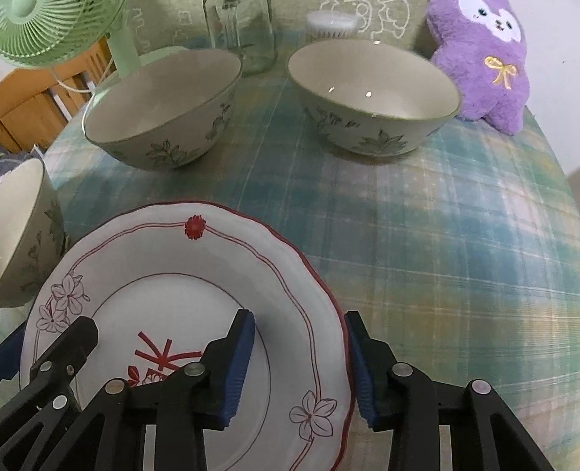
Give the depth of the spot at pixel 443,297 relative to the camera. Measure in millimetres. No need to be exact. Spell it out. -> one hundred forty-eight millimetres
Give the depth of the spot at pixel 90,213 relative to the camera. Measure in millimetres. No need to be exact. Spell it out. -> one hundred ninety-three millimetres
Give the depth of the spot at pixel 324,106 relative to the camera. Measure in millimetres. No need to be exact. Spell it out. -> one hundred forty-two millimetres
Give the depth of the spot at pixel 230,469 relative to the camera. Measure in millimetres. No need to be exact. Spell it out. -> eighty-seven millimetres
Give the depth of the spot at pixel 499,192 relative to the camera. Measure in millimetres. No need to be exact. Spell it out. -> one hundred eighty-seven millimetres
